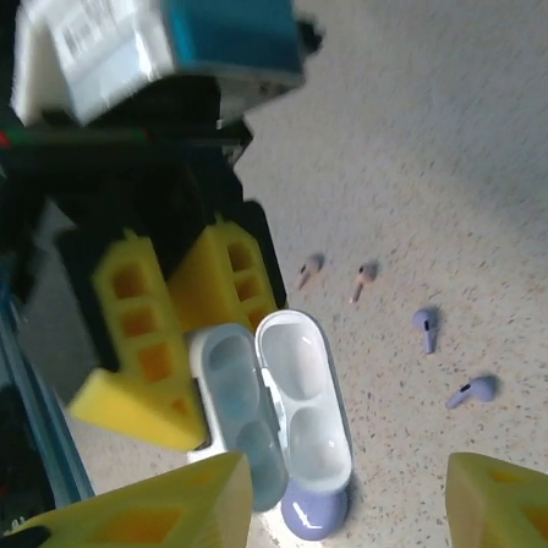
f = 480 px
Prompt: What distance lies between the purple earbud seen at (421, 321) and the tips of the gripper?
Response: Roughly 25.8 centimetres

Prompt: L/R offset to the lid seen at (269, 385) from the tips?
Response: Left: 2.3 centimetres

Prompt: Tell me how far into the scene the lid seen at (269, 385) sits, measured from the camera.
Response: Roughly 14.7 centimetres

